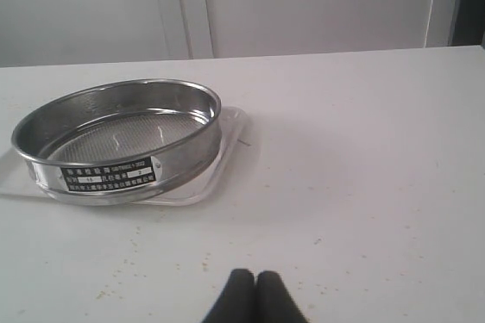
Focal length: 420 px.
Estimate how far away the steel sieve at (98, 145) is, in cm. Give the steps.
True size ~ 18.2 cm
Edge pixels: (24, 158), (219, 126)
Size in pixels = sqrt((219 - 24)**2 + (158 - 126)**2) = 198 px
Distance from the camera = focal length * true size / size in pixels = 420 * 18.2 / 198 = 38.6 cm
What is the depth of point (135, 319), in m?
0.303
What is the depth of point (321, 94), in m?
0.572
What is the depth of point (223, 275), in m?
0.329
